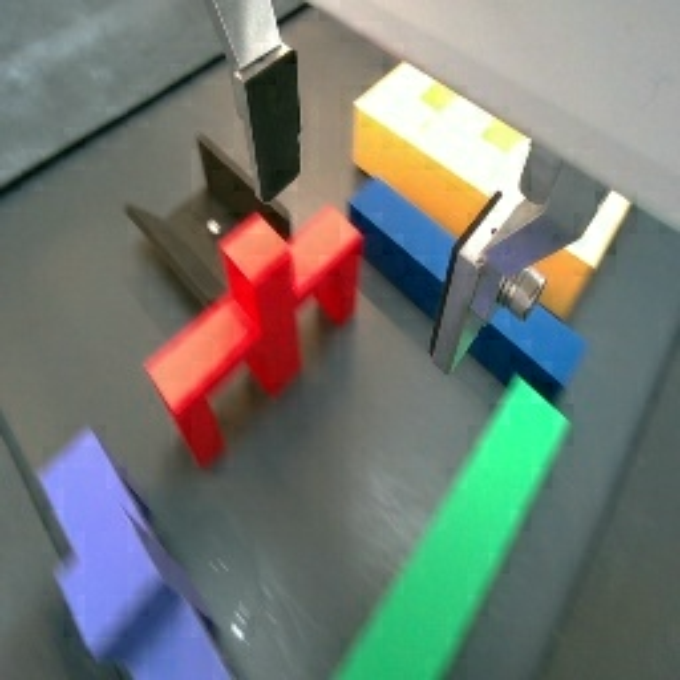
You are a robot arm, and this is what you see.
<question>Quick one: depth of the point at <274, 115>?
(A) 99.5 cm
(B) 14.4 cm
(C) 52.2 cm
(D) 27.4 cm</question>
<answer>(B)</answer>
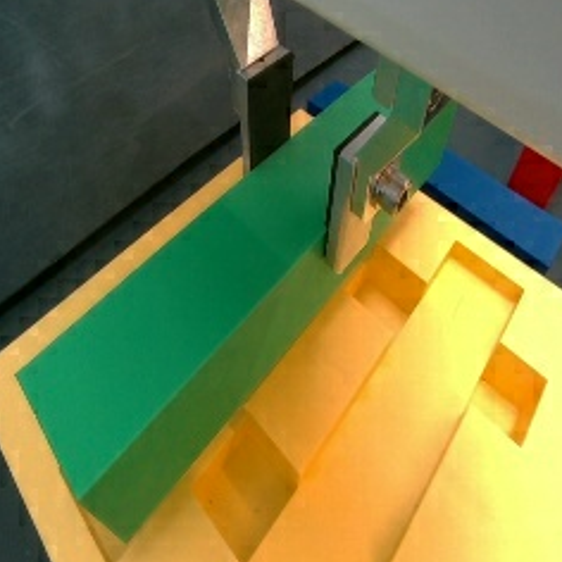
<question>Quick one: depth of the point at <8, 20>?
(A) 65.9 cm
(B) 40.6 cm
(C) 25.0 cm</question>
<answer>(C)</answer>
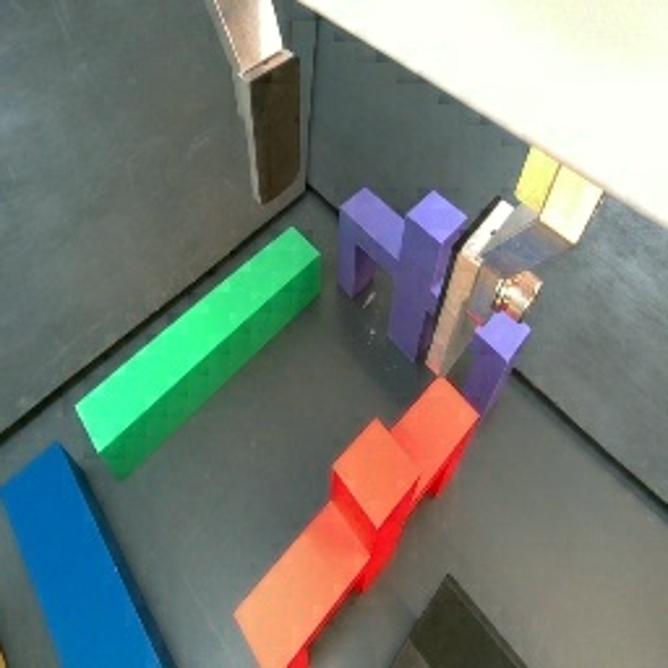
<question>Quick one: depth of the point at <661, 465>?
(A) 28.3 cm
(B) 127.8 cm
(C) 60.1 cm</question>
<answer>(A)</answer>
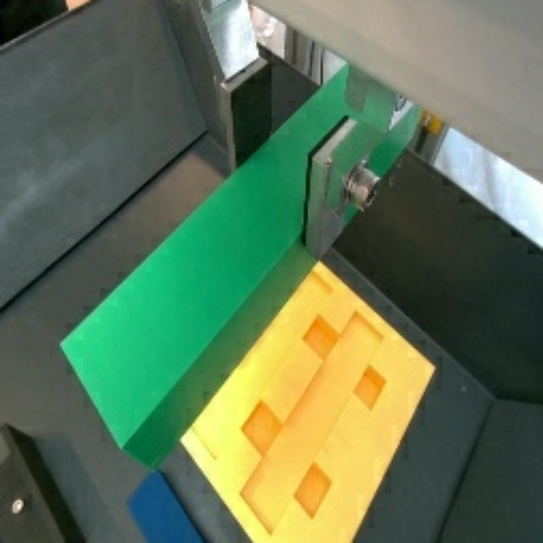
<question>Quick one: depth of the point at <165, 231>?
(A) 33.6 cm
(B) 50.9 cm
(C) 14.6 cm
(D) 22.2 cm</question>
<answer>(B)</answer>
